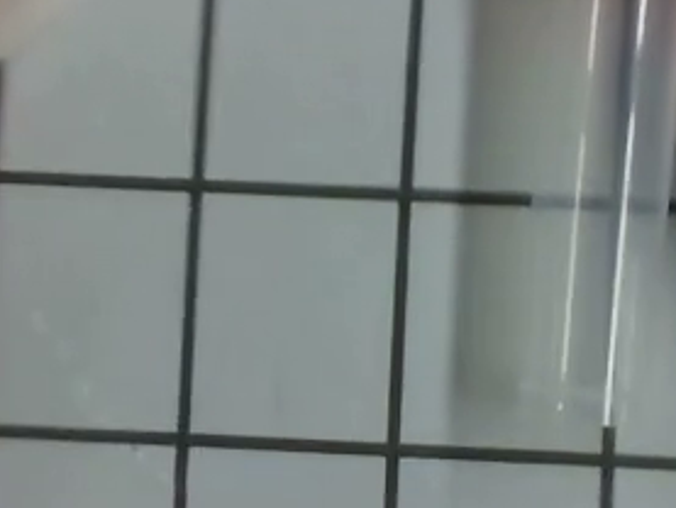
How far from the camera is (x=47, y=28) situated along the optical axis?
0.289m

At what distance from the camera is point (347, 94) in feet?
0.926

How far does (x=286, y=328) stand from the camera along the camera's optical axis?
0.279 metres

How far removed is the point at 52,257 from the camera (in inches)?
11.20

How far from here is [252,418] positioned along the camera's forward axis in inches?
10.94

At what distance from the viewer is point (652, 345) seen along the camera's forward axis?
0.273 metres

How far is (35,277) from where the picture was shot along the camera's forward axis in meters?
0.284

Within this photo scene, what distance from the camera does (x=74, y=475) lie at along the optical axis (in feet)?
0.920

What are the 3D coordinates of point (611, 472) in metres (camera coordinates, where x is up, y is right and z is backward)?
(-0.040, 0.050, -0.271)

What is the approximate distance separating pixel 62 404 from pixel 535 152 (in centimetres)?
10.1

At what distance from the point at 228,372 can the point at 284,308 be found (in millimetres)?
16

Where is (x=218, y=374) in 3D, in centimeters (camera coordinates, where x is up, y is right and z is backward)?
(-2.3, -2.3, -27.9)

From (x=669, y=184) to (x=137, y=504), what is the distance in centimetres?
11.6

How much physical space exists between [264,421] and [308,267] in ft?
0.099

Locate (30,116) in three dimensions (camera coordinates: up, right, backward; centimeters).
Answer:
(2.6, -5.9, -28.7)

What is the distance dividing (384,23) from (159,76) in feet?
0.144

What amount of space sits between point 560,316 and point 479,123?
3.9 centimetres

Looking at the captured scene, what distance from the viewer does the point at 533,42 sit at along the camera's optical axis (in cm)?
28.0
